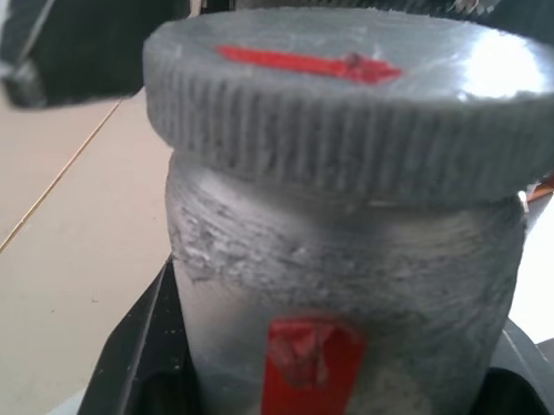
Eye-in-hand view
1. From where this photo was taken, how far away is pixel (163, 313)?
67 millimeters
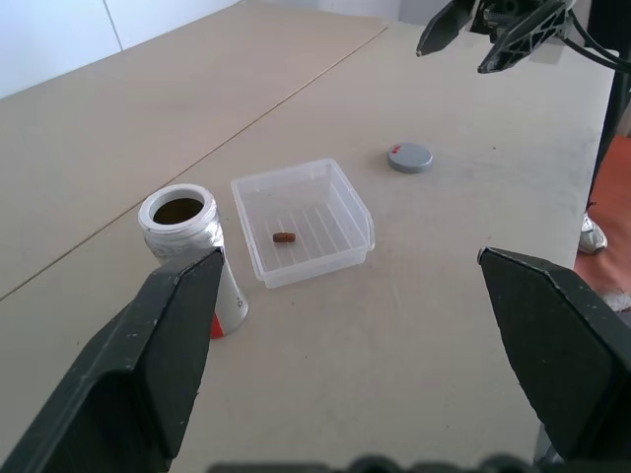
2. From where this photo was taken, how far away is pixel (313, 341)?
275 millimeters
